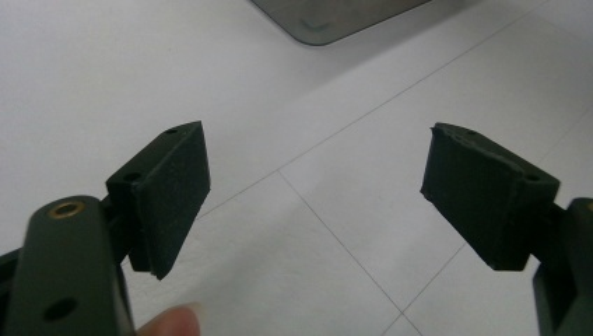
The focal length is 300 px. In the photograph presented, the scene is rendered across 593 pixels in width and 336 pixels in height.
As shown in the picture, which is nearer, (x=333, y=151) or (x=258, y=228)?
(x=258, y=228)

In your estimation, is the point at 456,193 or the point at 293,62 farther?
the point at 293,62

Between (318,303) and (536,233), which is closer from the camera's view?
(536,233)

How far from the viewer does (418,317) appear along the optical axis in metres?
0.137

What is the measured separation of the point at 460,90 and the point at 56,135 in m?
0.262

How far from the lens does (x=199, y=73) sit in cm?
20.4

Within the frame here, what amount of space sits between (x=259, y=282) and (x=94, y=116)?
0.446 ft

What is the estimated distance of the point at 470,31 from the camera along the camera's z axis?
0.860ft

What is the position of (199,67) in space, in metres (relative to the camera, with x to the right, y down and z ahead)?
(-0.066, -0.068, 0.206)

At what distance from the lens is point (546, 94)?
229 millimetres

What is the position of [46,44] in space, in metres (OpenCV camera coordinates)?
(-0.169, -0.084, 0.204)

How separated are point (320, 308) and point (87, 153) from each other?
0.146m

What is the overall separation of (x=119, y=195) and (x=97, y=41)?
19.5 cm

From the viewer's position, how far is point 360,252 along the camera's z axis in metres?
0.150

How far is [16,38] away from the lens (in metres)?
0.204

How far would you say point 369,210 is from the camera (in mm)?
162

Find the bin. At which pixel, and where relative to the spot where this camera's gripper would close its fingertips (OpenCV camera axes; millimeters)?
(329, 17), offset (22, -120, 142)

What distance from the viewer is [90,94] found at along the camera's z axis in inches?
7.28
